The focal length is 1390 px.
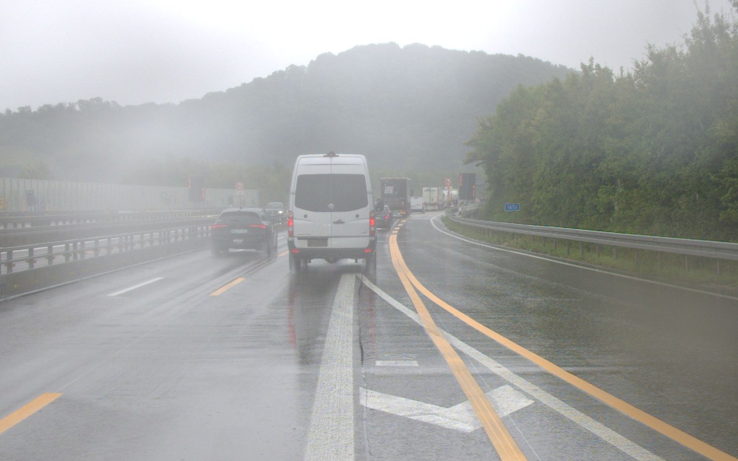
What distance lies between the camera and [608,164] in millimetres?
53769

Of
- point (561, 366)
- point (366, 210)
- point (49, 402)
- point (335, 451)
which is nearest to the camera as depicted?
point (335, 451)

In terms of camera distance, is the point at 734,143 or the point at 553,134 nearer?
the point at 734,143

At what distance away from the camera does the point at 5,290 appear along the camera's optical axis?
21219 millimetres

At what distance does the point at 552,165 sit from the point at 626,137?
16202 mm

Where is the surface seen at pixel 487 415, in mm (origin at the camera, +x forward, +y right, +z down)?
(9946, 847, 1317)

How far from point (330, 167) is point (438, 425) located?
2038 cm

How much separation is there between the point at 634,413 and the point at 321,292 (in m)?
20.0

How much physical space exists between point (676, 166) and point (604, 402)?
3305 cm

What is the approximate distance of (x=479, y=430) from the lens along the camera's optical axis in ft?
31.3

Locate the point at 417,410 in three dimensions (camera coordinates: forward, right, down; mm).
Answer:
(10389, 361, 1335)

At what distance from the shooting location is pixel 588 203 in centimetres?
5581

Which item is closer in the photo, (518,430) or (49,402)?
(518,430)

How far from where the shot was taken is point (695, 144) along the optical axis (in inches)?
1594

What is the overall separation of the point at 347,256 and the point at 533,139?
46529 millimetres

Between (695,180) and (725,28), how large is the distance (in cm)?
508

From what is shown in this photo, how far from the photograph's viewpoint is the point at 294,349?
29.8 meters

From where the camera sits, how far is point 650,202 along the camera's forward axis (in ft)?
150

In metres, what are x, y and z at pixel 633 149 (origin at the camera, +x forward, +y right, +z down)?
(51.52, 9.81, -2.97)

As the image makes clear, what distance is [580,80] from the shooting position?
5910 centimetres

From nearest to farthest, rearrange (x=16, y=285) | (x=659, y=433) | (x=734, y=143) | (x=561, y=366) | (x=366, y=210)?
(x=659, y=433) < (x=561, y=366) < (x=16, y=285) < (x=366, y=210) < (x=734, y=143)

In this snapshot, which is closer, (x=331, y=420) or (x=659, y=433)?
(x=659, y=433)

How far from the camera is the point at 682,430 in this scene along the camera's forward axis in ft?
30.9
